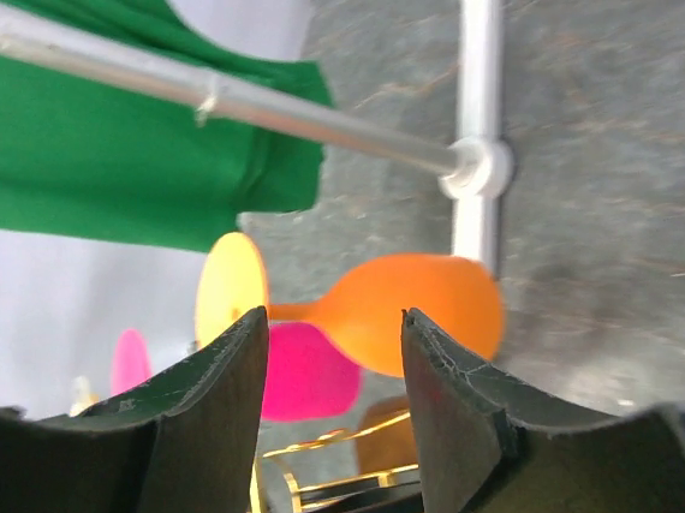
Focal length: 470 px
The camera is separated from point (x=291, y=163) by 17.4 inches.
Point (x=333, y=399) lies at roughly 14.3 inches from the camera.
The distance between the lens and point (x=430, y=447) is 4.0 inches.
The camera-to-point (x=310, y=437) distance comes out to 23.8 inches.
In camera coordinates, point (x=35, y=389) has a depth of 32.5 inches.
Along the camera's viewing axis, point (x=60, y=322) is 31.2 inches out.
